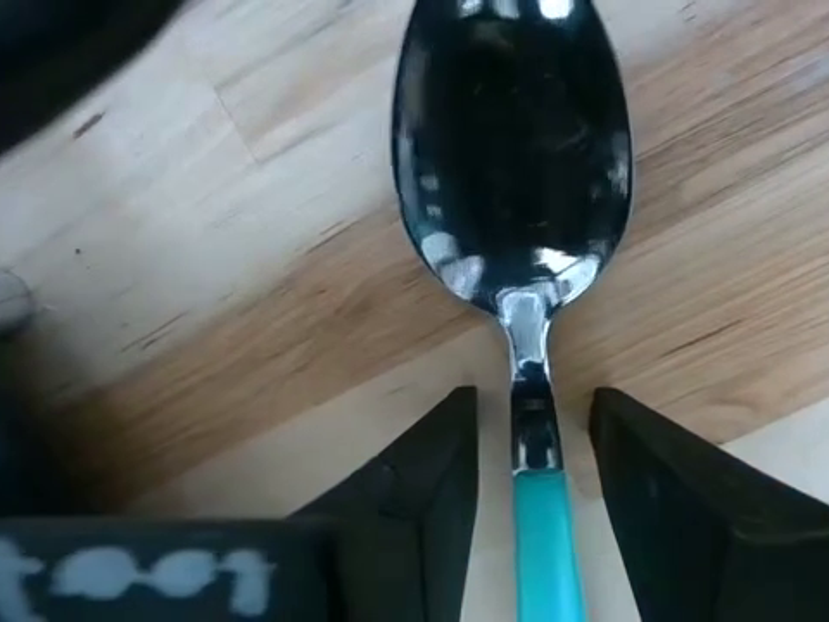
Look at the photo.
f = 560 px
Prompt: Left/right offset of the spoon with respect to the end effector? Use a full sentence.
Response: For the fingers to line up with the spoon, the hand should shift 0.3 inches left.

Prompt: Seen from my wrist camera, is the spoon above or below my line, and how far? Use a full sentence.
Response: Measured in the wrist cam image, the spoon's vertical distance from the end effector's aim line is 1.8 inches up.

